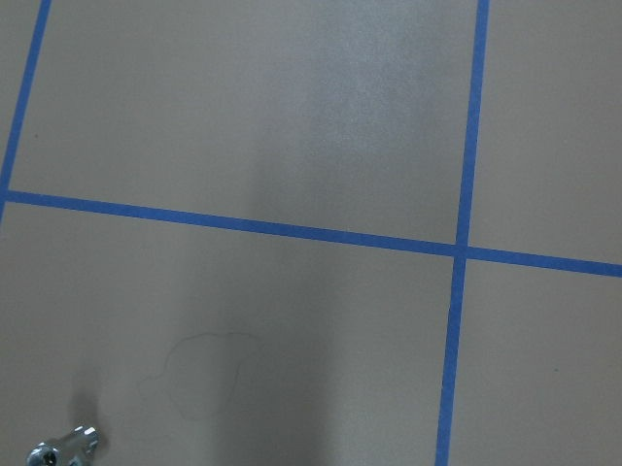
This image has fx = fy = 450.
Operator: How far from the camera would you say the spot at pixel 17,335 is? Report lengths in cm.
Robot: 38.2
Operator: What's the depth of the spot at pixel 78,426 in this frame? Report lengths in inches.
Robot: 14.6
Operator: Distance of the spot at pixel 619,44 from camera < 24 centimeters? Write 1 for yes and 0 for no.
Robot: 0
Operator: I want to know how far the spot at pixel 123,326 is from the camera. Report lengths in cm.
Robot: 37.9
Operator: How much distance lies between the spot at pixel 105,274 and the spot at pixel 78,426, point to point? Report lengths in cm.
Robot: 12.7
